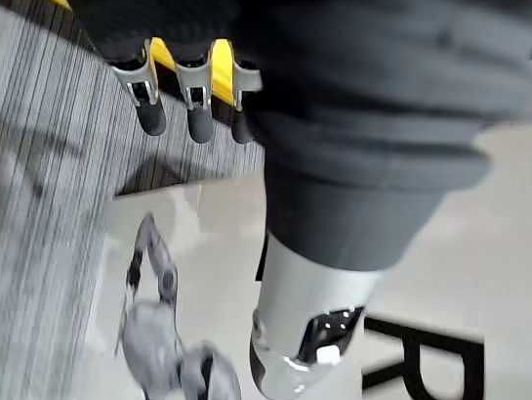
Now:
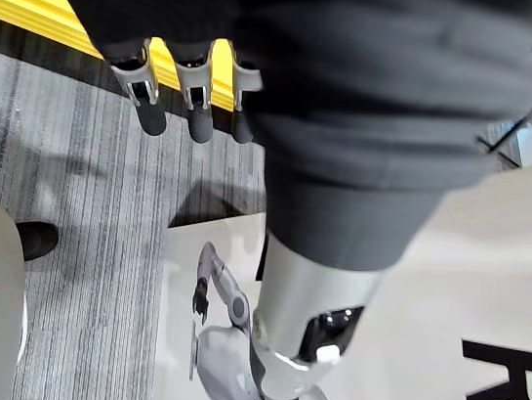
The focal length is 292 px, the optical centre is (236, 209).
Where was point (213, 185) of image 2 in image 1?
[169, 159]
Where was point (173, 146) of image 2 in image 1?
[128, 110]
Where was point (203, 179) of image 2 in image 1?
[159, 151]
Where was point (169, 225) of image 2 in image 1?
[115, 194]
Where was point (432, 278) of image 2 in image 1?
hidden
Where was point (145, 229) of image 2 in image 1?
[88, 196]
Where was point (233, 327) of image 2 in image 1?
[161, 300]
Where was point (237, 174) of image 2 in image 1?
[197, 151]
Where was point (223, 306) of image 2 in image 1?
[154, 278]
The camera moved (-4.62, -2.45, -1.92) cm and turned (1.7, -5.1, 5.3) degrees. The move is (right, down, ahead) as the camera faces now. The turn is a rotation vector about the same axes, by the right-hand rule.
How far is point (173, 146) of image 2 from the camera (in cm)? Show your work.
Match in image 1: (128, 110)
Lens distortion: small
Without the rotation = (128, 110) rotated by (-1.7, 5.1, -5.3) degrees = (150, 131)
Parallax in x = 150 - 173 = -23 px
Pixels from centre = 150 - 236 = -86 px
Depth = (focal length · move right - pixels from centre · move ahead) / parallax = (292 · (-4.62) - (-86) · (-1.92)) / (-23) = (-1349.04 - 165.12) / (-23) = -1514.16 / (-23) = 65.8 cm
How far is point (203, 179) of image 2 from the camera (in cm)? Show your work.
Match in image 1: (159, 151)
Lens distortion: small
Without the rotation = (159, 151) rotated by (-1.7, 5.1, -5.3) degrees = (182, 167)
Parallax in x = 182 - 203 = -21 px
Pixels from centre = 182 - 236 = -54 px
Depth = (focal length · move right - pixels from centre · move ahead) / parallax = (292 · (-4.62) - (-54) · (-1.92)) / (-21) = (-1349.04 - 103.68) / (-21) = -1452.72 / (-21) = 69.2 cm
